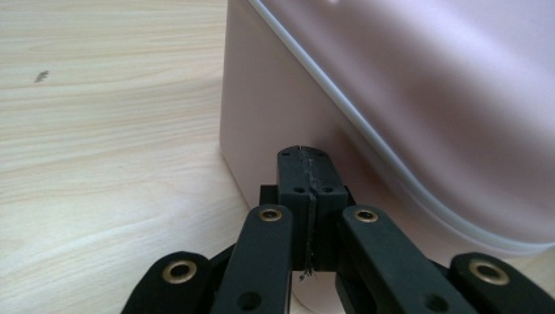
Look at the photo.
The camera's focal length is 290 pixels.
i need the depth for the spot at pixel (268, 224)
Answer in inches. 2.8
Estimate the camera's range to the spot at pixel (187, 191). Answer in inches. 7.7
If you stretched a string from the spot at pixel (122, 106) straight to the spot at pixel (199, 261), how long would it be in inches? 8.2
